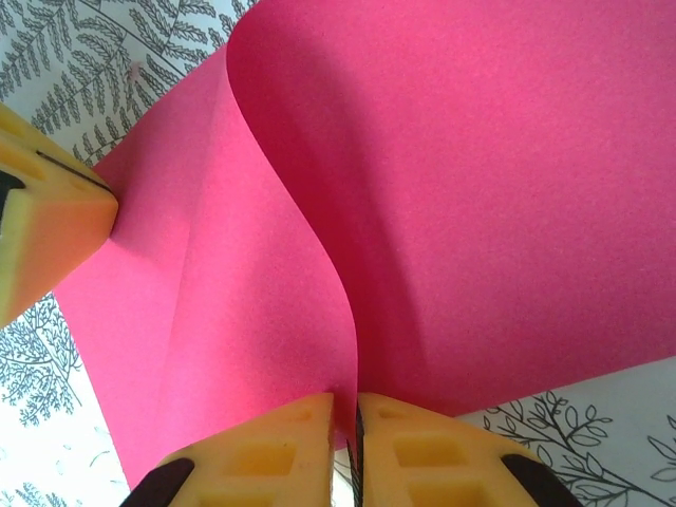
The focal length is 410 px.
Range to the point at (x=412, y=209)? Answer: 0.082 m
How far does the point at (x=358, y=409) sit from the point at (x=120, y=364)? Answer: 0.080 m
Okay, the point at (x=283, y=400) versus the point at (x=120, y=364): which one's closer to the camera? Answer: The point at (x=283, y=400)
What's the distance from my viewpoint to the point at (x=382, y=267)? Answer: 0.086 m
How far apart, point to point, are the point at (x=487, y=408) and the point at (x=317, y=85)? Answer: 0.075 m
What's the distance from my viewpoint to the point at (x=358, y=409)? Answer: 0.080 m
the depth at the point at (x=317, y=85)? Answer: 0.086 m
